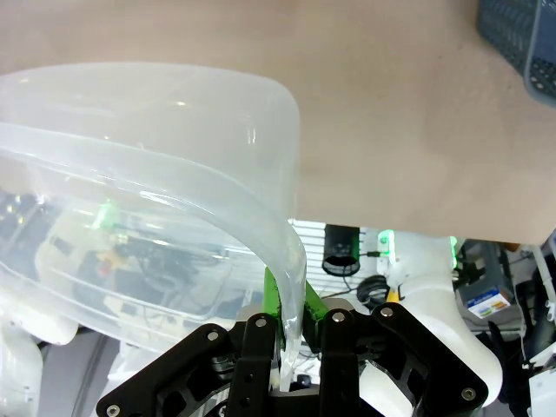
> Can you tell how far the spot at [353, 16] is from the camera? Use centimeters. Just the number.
26.7
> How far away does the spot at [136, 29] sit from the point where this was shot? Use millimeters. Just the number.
300
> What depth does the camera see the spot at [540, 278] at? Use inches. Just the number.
67.1
